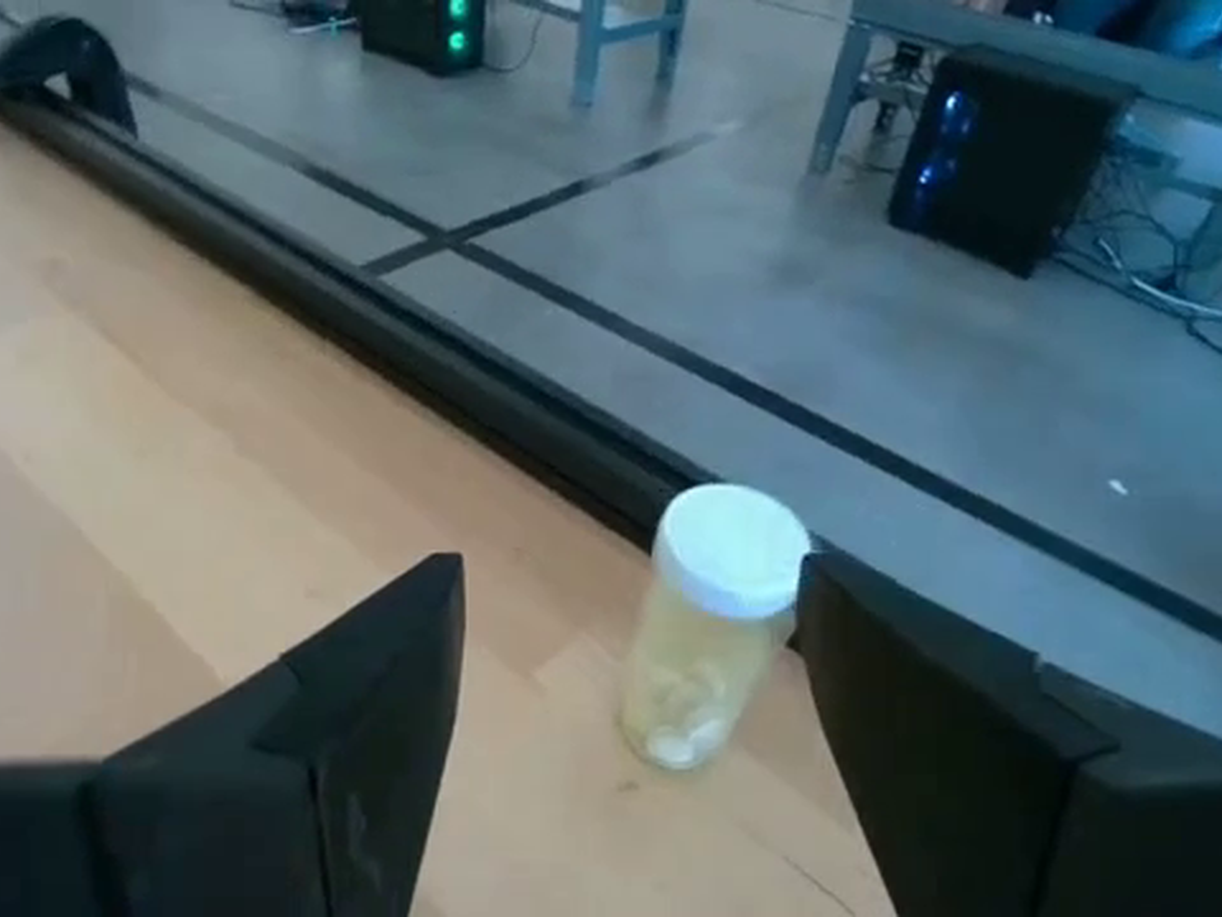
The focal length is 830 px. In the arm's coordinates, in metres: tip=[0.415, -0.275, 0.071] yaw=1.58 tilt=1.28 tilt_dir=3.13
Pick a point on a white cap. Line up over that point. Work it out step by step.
White cap: at (734, 546)
Going straight down, the gripper lands at: (588, 877)
Error right in the picture ≈ 0.020 m
Error up in the picture ≈ 0.030 m
Picture right, in the arm's axes = (cos(yaw), sin(yaw)) = (cos(1.58), sin(1.58)) = (-0.009, 1.000)
Picture up, in the arm's axes = (-sin(yaw), cos(yaw)) = (-1.000, -0.009)
Move = error right * picture right + error up * picture up = 0.020 * (-0.009, 1.000) + 0.030 * (-1.000, -0.009) = (-0.030, 0.020) m
Target = tip + move = (0.415, -0.275) + (-0.030, 0.020) = (0.385, -0.255) m
Length of the move = sqrt((-0.030)^2 + 0.020^2) = 0.036 m
Already lined up (within 0.02 m)? 0.036 >= 0.02, so no
